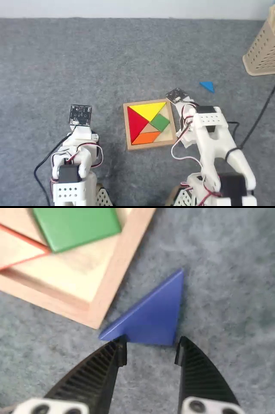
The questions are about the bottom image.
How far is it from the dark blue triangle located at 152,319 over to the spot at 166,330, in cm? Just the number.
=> 1.1
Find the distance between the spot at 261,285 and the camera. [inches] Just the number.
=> 4.3
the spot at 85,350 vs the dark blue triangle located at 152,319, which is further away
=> spot at 85,350
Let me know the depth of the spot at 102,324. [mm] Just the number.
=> 125
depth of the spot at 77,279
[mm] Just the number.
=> 109
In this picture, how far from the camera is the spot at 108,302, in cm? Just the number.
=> 10.9
